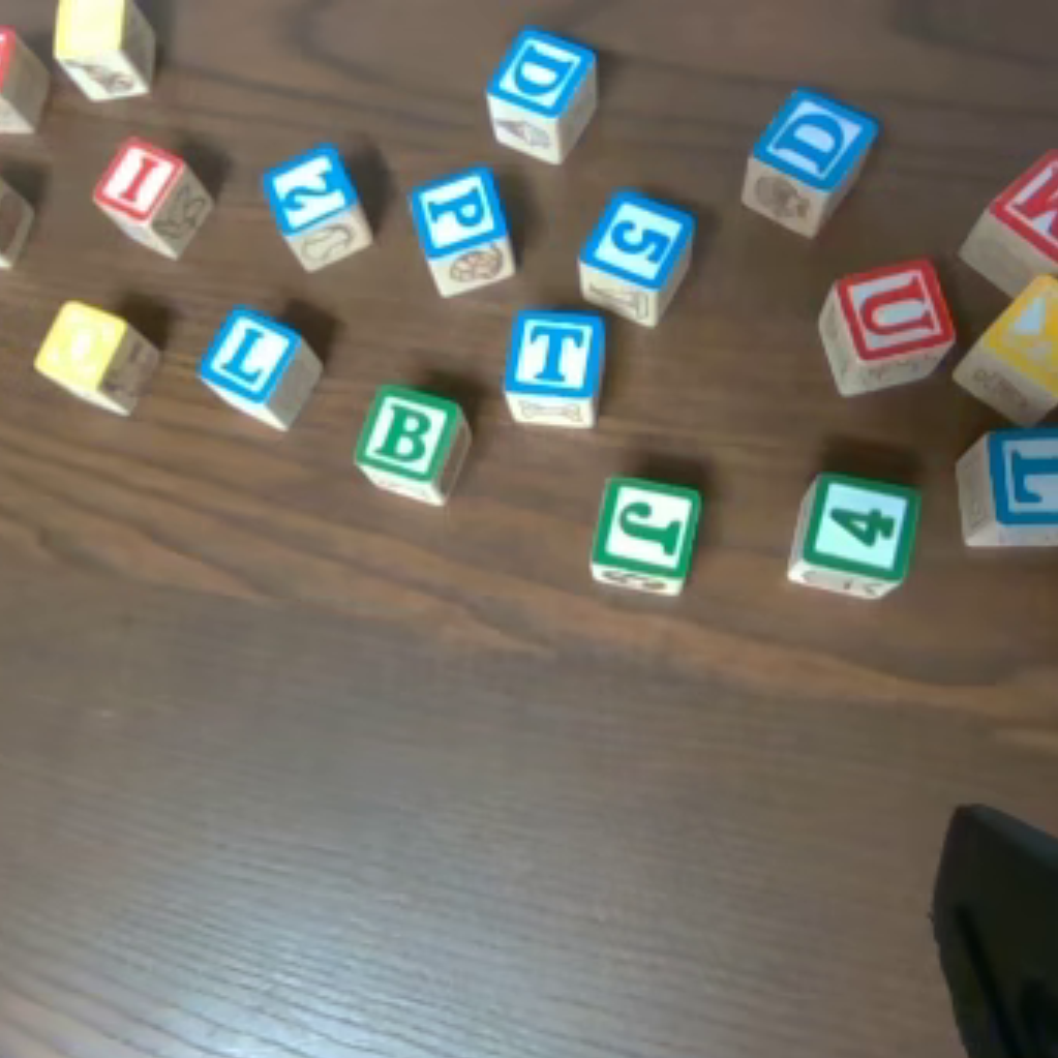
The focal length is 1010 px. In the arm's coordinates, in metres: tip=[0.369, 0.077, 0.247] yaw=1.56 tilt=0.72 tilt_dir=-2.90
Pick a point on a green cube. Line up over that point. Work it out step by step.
Green cube: pixel (643, 532)
Where the gripper would land: (553, 851)
Gap right in the picture ≈ 0.034 m
Gap up in the picture ≈ 0.098 m
Picture right, in the arm's axes = (cos(yaw), sin(yaw)) = (cos(1.56), sin(1.56)) = (0.011, 1.000)
Picture up, in the arm's axes = (-sin(yaw), cos(yaw)) = (-1.000, 0.011)
Move = gap right × picture right + gap up × picture up = 0.034 × (0.011, 1.000) + 0.098 × (-1.000, 0.011) = (-0.098, 0.035) m
Goal = tip + move = (0.369, 0.077) + (-0.098, 0.035) = (0.271, 0.112) m
Length of the move = √((-0.098)² + 0.035²) = 0.104 m
Lined up to begin with (within 0.02 m)? 0.104 ≥ 0.02, so no
